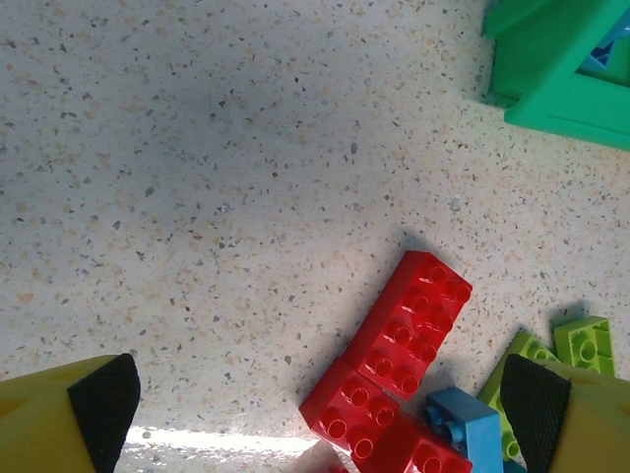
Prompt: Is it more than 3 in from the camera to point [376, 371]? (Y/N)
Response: Y

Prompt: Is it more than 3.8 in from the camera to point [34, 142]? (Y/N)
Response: Y

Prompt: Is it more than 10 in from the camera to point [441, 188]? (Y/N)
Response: N

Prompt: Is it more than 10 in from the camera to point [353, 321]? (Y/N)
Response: N

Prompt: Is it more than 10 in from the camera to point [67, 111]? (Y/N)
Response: N

